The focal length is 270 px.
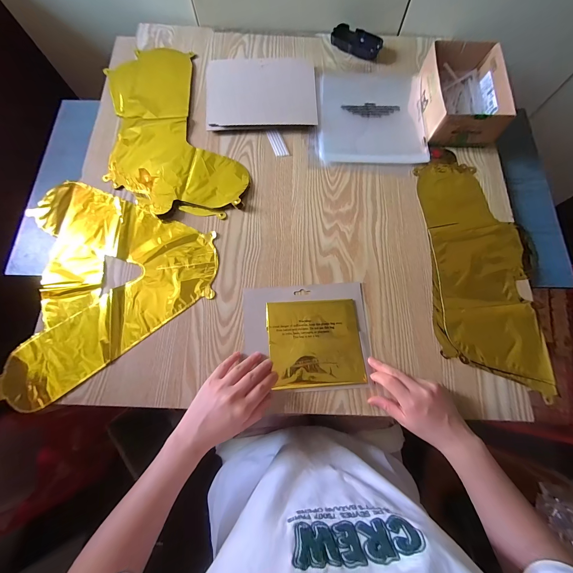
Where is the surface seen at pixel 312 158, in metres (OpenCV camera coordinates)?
(0.052, -0.249, 0.519)

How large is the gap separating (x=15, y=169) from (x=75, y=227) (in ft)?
2.299

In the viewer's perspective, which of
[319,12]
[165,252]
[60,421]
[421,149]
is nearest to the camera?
[165,252]

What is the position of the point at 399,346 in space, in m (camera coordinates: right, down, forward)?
(0.178, 0.095, 0.420)

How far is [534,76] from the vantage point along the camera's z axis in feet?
2.446

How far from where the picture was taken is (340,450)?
406 millimetres

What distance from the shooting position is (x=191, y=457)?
0.323 meters

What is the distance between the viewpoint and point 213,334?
42.4 centimetres

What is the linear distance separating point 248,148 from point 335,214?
22.2 centimetres

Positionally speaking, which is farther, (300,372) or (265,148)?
(265,148)

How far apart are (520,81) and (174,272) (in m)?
1.086

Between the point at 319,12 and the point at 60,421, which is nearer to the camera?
the point at 319,12

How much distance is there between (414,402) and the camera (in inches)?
13.53

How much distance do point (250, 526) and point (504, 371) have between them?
1.361 feet

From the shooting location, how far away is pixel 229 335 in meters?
0.424

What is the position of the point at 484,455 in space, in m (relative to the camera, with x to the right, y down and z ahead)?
(0.243, 0.209, 0.328)

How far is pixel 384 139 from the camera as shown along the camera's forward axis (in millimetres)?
527

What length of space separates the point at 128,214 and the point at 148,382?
0.978 feet

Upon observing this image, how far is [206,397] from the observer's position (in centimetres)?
35.1

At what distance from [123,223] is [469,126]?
0.650 meters

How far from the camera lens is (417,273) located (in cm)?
45.4

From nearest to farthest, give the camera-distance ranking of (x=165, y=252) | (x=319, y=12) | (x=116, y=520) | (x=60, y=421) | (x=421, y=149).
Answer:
1. (x=116, y=520)
2. (x=165, y=252)
3. (x=421, y=149)
4. (x=319, y=12)
5. (x=60, y=421)

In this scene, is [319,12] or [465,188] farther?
[319,12]
